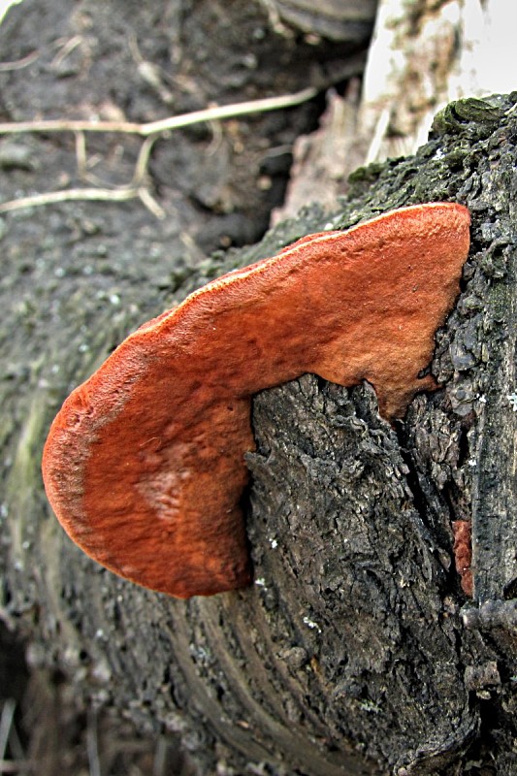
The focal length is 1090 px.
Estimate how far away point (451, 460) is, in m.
0.161
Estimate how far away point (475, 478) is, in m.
0.158
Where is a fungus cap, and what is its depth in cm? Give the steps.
Position in the image: (211, 371)
Opposite edges: (69, 534), (459, 206)
Apparent size = sqrt((459 - 69)^2 + (534 - 206)^2) = 510 px
Real size ≈ 7.5 cm
Distance from the camera = focal length * real size / apparent size = 1090 * 7.5 / 510 = 16.0 cm
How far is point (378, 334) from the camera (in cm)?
15.8
